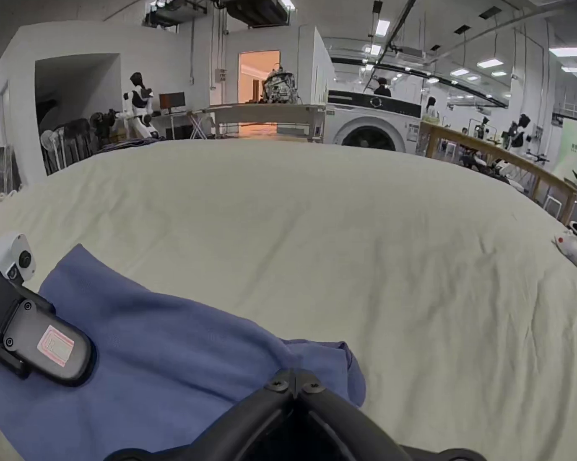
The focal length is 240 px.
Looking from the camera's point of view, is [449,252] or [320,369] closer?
[320,369]

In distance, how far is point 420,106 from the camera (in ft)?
3.955

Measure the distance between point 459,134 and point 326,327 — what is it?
1.635m

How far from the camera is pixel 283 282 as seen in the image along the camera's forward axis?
0.654ft

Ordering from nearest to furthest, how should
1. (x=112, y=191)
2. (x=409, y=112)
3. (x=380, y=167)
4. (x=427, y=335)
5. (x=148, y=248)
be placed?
1. (x=427, y=335)
2. (x=148, y=248)
3. (x=112, y=191)
4. (x=380, y=167)
5. (x=409, y=112)

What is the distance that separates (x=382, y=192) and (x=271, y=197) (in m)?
0.201

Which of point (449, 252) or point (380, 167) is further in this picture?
point (380, 167)

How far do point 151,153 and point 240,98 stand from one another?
641.9 cm

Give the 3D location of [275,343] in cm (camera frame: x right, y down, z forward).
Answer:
(-0.7, 5.9, 11.5)

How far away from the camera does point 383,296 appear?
18.5 centimetres

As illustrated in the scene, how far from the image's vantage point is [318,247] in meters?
0.246

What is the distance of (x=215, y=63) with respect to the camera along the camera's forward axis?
16.789 ft

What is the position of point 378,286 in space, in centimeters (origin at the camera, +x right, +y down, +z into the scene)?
(8.0, 4.8, 19.6)

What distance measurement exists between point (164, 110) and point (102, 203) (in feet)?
18.860

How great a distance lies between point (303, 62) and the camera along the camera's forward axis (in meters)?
5.243

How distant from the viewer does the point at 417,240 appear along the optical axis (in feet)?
0.878

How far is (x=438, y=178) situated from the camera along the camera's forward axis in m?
0.581

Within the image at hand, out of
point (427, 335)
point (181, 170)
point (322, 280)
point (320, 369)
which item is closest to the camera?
point (320, 369)

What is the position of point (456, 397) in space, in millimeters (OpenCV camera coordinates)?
(109, 103, 101)

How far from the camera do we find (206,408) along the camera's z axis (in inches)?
3.71

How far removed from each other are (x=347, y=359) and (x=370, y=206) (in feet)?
0.899

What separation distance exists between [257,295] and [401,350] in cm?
11.8

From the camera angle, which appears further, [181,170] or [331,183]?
[181,170]
